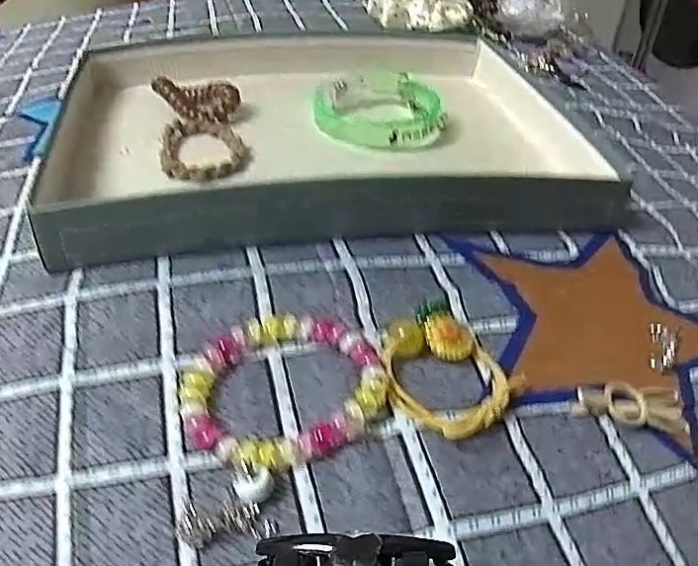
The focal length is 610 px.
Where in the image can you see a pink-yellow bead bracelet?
(283, 388)

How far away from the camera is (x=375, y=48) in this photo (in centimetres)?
43.1

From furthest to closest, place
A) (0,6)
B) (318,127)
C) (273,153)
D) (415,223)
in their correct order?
(0,6) → (318,127) → (273,153) → (415,223)

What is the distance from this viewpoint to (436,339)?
0.228m

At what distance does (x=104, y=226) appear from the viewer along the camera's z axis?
241 mm

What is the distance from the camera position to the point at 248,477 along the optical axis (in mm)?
180

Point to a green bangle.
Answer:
(382,112)

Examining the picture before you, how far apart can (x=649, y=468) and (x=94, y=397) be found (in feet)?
0.672

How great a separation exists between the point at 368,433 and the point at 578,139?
235 mm

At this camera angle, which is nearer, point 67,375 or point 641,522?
point 641,522

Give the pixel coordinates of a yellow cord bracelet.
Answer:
(451, 373)

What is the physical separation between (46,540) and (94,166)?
21.6 cm

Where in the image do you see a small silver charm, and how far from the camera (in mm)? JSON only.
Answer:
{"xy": [223, 522], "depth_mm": 171}

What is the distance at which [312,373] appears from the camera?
21.8cm

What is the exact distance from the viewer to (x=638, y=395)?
219 mm

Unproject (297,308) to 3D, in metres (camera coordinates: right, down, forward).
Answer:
(-0.020, 0.010, 0.241)

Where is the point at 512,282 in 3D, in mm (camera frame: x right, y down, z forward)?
(73, -2, 267)

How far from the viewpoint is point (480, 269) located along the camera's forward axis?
273 millimetres

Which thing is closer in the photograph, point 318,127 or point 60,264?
point 60,264

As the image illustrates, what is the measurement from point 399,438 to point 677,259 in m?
0.208

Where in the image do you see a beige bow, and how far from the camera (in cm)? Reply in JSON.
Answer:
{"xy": [634, 408], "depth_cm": 21.7}

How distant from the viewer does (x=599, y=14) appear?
4.469 feet

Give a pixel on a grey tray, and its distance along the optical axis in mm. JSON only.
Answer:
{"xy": [327, 215], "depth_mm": 267}
